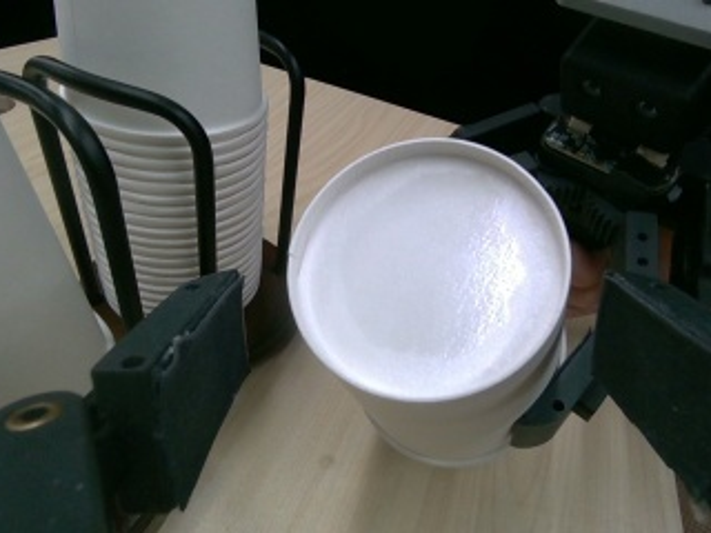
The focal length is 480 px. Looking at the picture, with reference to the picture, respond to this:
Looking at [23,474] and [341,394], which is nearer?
[23,474]

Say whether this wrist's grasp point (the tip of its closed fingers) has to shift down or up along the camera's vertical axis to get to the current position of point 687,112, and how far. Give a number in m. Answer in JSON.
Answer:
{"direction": "up", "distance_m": 0.054}

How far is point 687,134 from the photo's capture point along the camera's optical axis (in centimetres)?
14.9

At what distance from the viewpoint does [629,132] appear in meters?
0.159

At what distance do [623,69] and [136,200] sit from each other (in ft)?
0.557

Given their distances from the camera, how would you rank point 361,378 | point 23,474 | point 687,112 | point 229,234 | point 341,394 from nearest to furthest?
point 23,474 < point 361,378 < point 687,112 < point 229,234 < point 341,394

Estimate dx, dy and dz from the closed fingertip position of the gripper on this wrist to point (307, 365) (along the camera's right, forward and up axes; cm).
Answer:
(-3.7, 12.3, -4.1)

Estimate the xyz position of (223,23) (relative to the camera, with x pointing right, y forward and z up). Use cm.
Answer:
(-4.2, 15.7, 7.8)

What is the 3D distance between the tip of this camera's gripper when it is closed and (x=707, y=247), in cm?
9.8

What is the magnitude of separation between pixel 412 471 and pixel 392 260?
13.8 cm

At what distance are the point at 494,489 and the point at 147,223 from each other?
177 millimetres

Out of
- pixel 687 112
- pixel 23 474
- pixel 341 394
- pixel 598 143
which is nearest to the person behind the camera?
pixel 23 474

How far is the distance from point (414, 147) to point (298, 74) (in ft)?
0.401

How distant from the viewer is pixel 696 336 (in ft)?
0.209

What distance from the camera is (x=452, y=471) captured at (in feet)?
0.670

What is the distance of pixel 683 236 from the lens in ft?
0.528

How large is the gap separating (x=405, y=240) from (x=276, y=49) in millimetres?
139

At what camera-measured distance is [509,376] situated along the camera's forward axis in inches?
3.20

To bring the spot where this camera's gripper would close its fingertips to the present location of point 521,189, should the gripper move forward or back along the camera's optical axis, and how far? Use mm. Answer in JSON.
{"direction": "back", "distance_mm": 21}

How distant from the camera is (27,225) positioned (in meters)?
0.115

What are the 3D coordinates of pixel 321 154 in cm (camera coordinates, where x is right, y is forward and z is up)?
(-2.8, 39.9, 9.2)

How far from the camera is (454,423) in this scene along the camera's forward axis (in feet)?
0.312

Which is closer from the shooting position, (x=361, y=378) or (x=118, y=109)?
(x=361, y=378)

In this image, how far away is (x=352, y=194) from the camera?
10.1 cm

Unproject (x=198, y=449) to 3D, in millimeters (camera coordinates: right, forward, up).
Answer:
(-26, 80, -30)

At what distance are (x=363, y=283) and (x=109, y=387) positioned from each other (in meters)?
0.048

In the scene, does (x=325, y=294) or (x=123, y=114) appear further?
(x=123, y=114)
